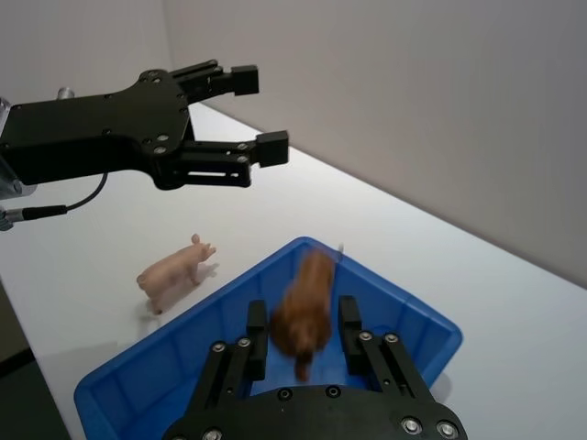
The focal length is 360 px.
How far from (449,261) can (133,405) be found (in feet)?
1.252

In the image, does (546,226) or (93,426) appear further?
(546,226)

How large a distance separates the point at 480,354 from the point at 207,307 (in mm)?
267

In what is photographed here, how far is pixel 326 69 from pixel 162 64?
53.9cm

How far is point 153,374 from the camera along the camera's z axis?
28.4 cm

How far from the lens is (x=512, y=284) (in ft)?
1.404

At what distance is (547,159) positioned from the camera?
409mm

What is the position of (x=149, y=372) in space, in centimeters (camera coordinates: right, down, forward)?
(-11.2, 11.9, 28.0)

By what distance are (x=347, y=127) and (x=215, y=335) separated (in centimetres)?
41.0

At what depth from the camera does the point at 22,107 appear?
0.648 ft

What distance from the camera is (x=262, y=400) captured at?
10.9 centimetres

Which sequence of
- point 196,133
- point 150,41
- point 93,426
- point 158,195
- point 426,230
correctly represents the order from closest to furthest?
1. point 93,426
2. point 426,230
3. point 158,195
4. point 196,133
5. point 150,41

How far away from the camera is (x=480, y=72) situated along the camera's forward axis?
42.3 cm

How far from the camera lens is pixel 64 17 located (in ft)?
2.450

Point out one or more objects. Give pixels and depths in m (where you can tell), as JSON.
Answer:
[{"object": "brown animal doll", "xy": [307, 311]}, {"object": "pale pink doll", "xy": [175, 271], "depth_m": 0.376}, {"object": "blue box", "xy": [184, 319], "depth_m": 0.290}]

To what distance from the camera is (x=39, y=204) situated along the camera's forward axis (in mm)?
552

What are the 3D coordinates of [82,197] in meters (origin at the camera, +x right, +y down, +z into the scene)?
(-0.327, -0.036, 0.558)

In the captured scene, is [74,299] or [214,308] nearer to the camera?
[214,308]
